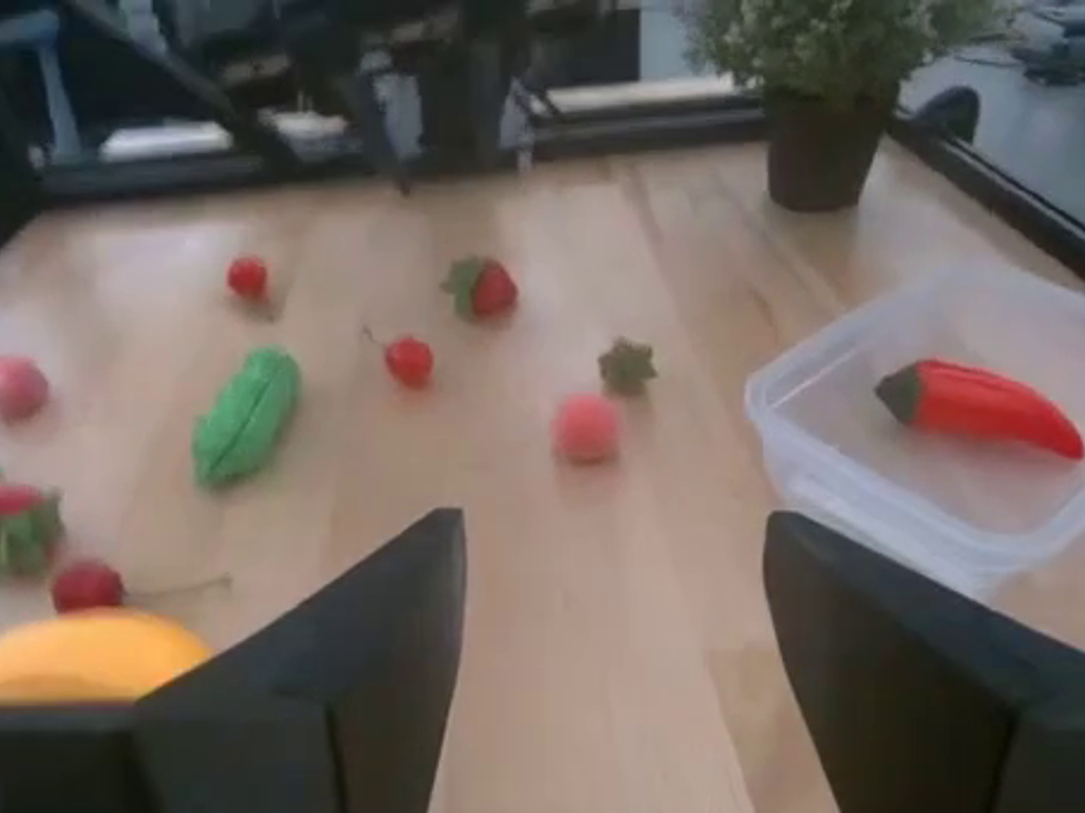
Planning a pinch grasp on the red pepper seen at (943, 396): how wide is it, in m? 0.030
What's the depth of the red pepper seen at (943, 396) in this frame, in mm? 338
